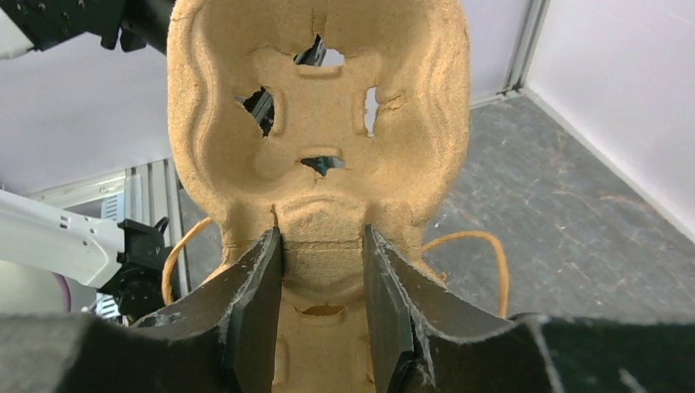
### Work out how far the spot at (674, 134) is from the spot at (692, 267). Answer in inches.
7.6 inches

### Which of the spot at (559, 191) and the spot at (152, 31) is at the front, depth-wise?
The spot at (152, 31)

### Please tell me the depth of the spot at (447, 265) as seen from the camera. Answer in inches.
24.5 inches

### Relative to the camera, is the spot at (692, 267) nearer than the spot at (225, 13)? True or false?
False

